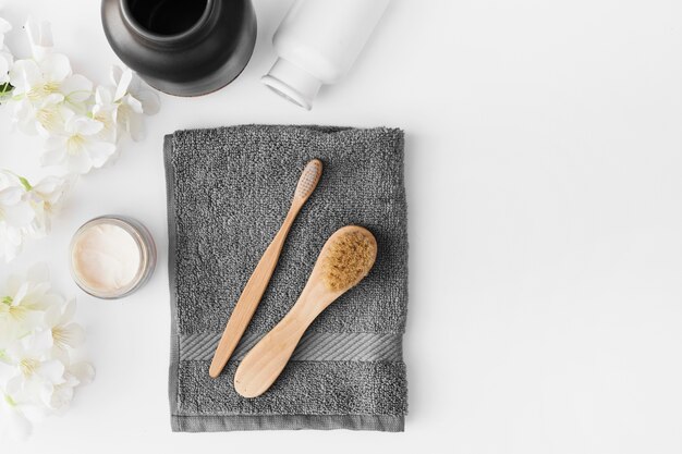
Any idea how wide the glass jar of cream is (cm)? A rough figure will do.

7

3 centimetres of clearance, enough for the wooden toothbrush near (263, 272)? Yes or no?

yes

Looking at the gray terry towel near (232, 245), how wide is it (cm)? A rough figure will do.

18

